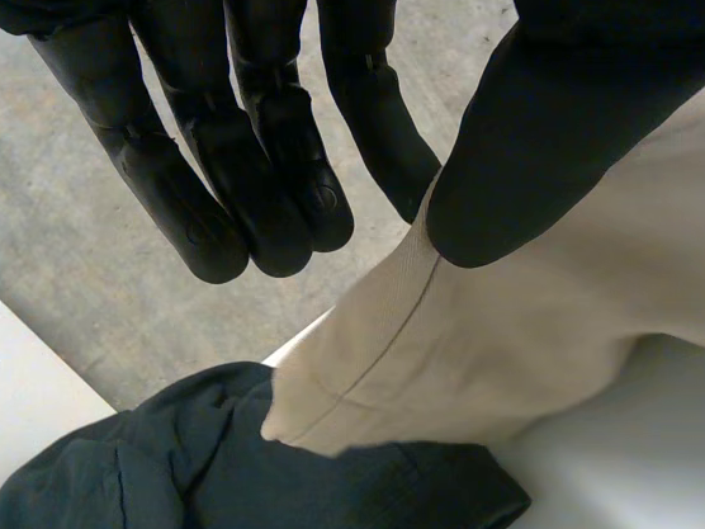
Query: Order the surface at x=113, y=515 and the surface at x=225, y=360 by distance to the camera: which is closest?
Result: The surface at x=113, y=515
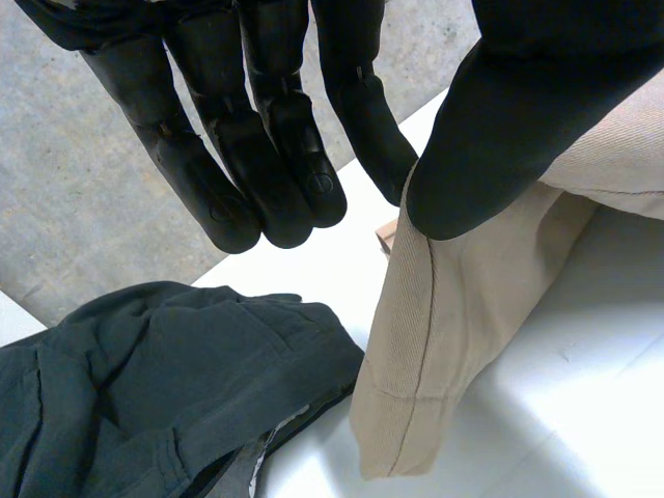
Query: Order the surface at x=303, y=288 and the surface at x=637, y=283 by distance to the camera: which is closest?
Result: The surface at x=637, y=283
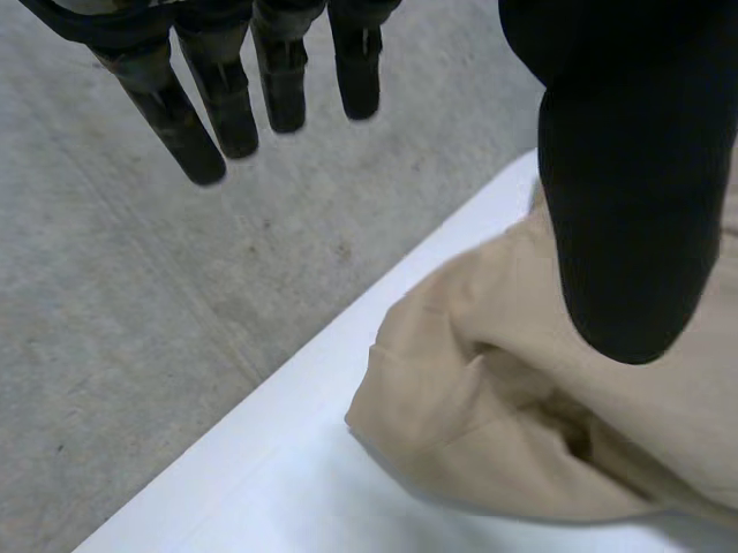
Query: Order the surface at x=316, y=536 and the surface at x=149, y=507 by distance to the camera: which is closest?
Result: The surface at x=316, y=536
